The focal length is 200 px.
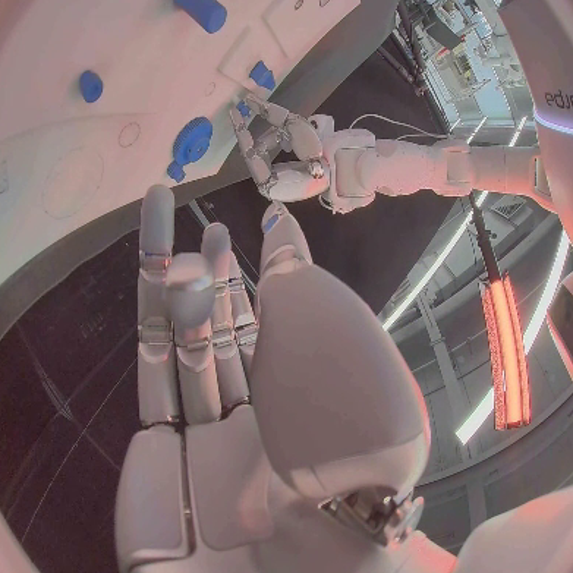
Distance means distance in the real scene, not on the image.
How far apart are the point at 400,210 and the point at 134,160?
1131mm

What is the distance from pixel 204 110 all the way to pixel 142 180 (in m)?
0.11

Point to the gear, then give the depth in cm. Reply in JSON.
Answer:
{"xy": [189, 142], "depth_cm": 21.0}

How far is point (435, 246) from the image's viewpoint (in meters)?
3.07

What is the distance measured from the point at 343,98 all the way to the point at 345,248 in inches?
23.37

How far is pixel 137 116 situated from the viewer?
0.12 m

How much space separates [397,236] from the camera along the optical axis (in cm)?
99.7

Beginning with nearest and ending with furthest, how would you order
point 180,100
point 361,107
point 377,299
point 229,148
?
point 180,100 < point 229,148 < point 361,107 < point 377,299

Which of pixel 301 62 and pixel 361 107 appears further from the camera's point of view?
pixel 361 107

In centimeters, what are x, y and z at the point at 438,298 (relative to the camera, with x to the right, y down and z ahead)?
(254.7, 16.3, 271.8)

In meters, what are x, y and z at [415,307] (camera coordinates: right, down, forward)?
(1.984, 0.257, 2.652)

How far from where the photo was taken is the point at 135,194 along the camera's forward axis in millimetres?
204

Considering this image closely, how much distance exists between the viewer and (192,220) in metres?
0.90

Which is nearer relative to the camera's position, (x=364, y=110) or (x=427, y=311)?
(x=364, y=110)

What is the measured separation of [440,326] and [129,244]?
323.5cm

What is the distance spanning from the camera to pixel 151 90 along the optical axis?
0.382ft

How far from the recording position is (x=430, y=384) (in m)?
2.15

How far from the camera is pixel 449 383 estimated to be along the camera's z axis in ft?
5.38
